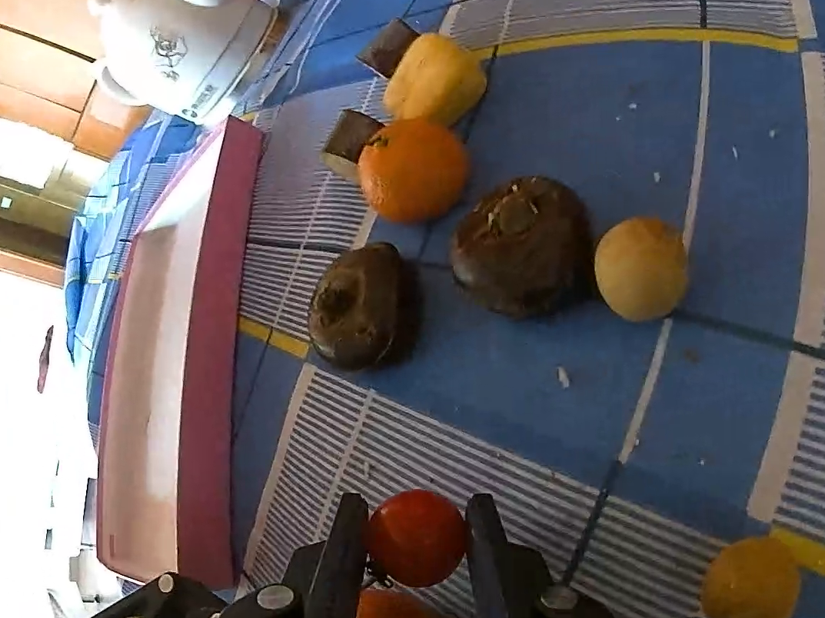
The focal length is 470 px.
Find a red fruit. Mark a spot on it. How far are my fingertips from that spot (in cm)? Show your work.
Where the fingertips would meet: pixel (419, 509), depth ~ 12.9 cm
Red fruit: pixel (416, 538), depth ~ 10.3 cm
Ahead = object depth - fingertip depth = 10.3 - 12.9 = -2.6 cm
Right of the fingertips ~ -0.1 cm
Down from the fingertips ~ -0.1 cm
Straight-line distance = sqrt(ahead**2 + right**2 + down**2) = sqrt((-2.6)**2 + (-0.1)**2 + (-0.1)**2) = 2.6 cm
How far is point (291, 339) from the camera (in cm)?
21.4
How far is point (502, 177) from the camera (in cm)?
15.9
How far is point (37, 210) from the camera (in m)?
3.055
